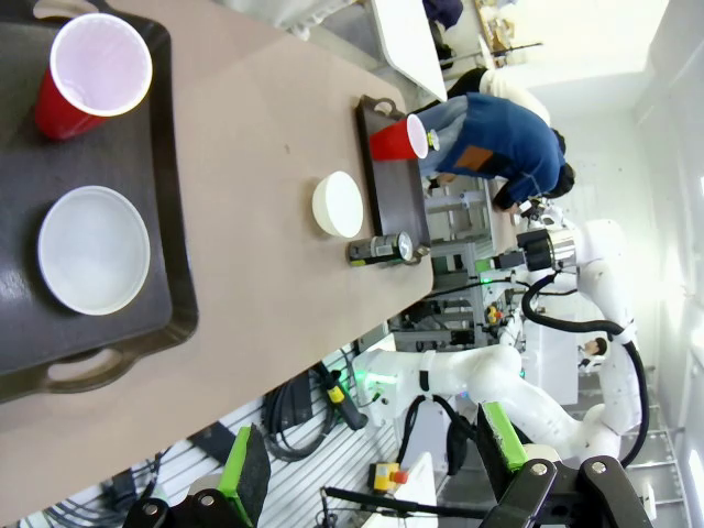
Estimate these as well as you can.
Need to know how much deeper the point at [595, 168] is than the point at [358, 237]. Tell me briefly. Estimated 328.9 centimeters.
How far is the point at [330, 490] from where the picture was taken? Tell me briefly. Depth: 72.4 centimeters.
please estimate depth for the point at [681, 144]
Answer in a sentence. I'd say 294.4 centimeters.
So how far away from us is the point at [535, 376] in this picture? Answer in a sentence. I'd estimate 236.5 centimeters.
